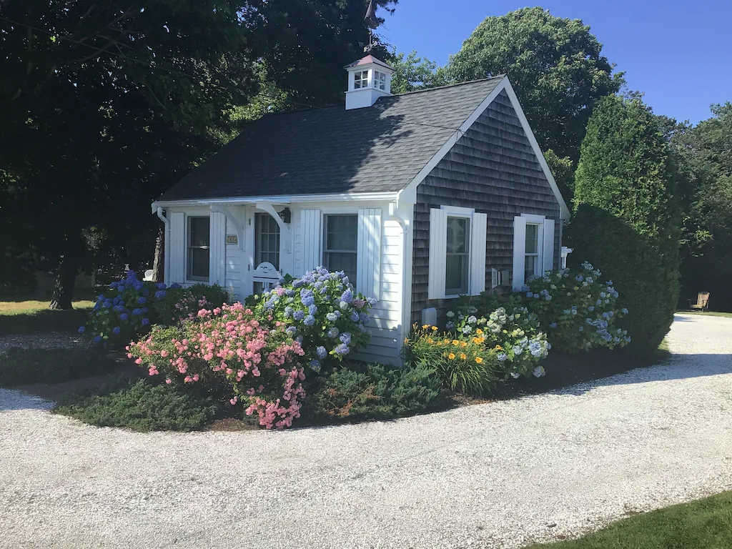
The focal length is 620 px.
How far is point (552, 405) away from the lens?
8383 mm

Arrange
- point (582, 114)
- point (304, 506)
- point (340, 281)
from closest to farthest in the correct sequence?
point (304, 506)
point (340, 281)
point (582, 114)

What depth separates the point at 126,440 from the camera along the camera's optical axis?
6.34 meters

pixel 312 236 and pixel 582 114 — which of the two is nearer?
pixel 312 236

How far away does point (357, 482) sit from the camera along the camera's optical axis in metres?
5.35

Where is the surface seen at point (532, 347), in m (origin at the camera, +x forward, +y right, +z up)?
(8.88, 2.37, -1.04)

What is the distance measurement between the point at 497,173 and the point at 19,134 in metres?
9.47

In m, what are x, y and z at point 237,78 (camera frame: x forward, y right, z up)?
(16.48, -3.40, 5.19)

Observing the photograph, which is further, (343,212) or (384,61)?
(384,61)

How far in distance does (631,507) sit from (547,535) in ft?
3.23

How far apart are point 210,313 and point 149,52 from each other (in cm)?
655

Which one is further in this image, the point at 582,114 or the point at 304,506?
the point at 582,114

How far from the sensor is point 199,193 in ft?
41.3

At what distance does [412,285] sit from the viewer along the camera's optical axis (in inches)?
375

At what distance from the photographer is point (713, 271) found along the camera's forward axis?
28906 mm

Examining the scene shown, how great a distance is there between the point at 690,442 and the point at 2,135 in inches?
504

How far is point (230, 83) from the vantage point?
582 inches

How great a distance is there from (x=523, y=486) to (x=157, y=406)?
4088 mm

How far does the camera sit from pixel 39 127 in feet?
44.4

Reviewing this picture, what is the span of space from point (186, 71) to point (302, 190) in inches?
219

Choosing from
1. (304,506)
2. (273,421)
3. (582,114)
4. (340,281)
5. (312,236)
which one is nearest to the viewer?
(304,506)

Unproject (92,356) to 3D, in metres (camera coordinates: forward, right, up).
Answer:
(10.05, -4.41, -1.32)

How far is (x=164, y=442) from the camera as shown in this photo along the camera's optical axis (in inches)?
247
